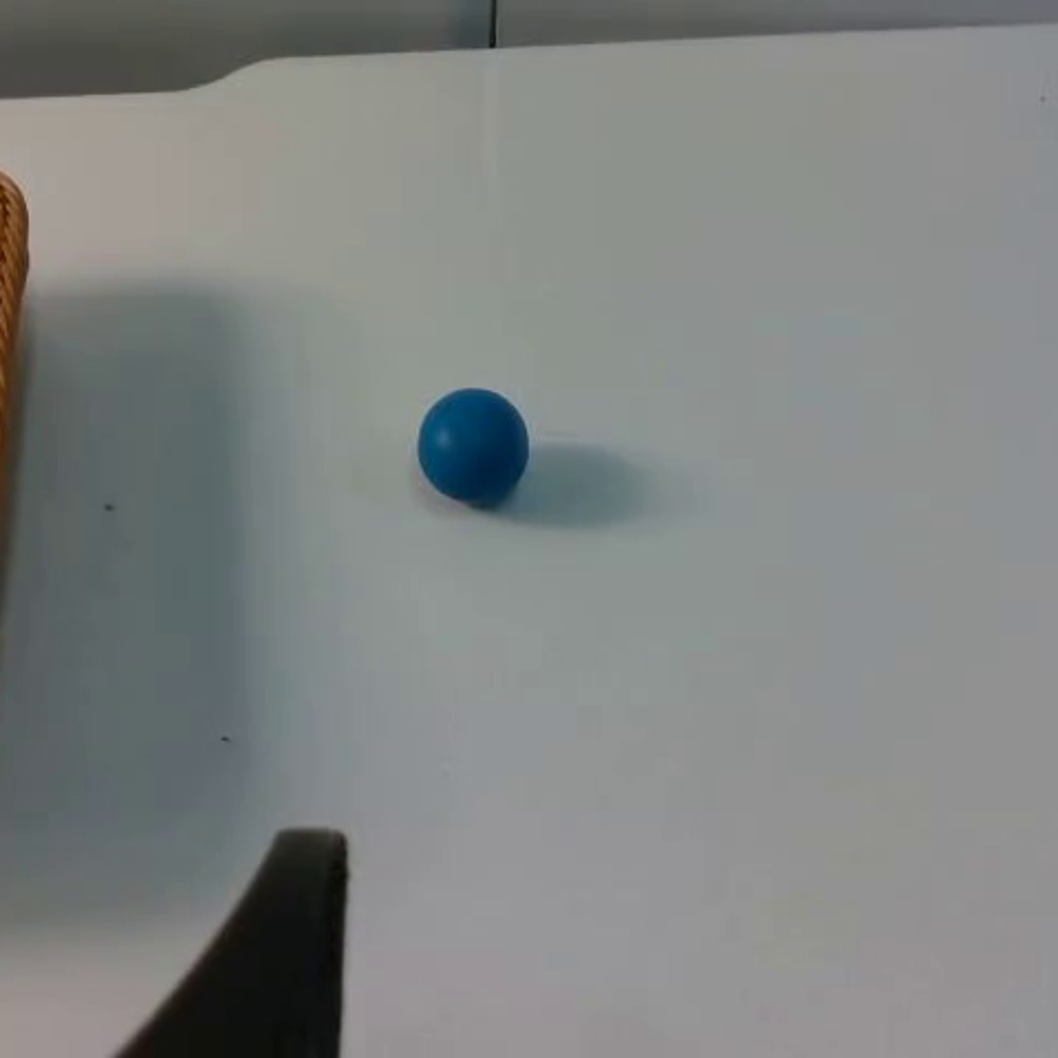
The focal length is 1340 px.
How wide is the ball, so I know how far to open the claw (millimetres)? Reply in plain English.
It's about 42 mm across.

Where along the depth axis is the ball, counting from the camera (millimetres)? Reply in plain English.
About 488 mm.

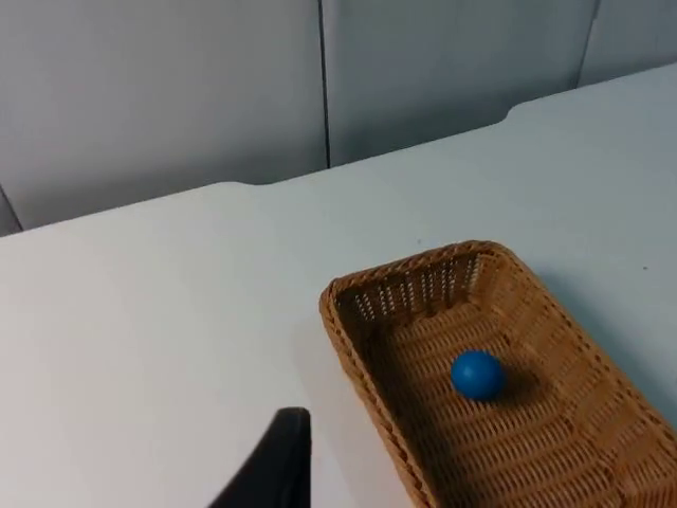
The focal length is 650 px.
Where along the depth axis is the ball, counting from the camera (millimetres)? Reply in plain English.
About 538 mm.

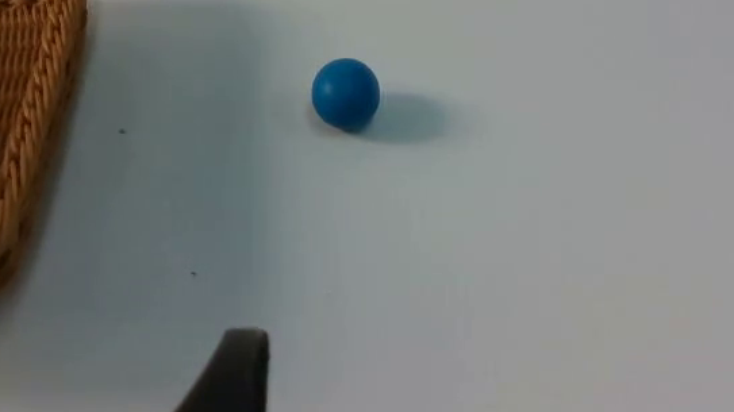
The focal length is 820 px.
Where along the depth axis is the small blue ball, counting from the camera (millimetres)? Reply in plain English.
About 489 mm.

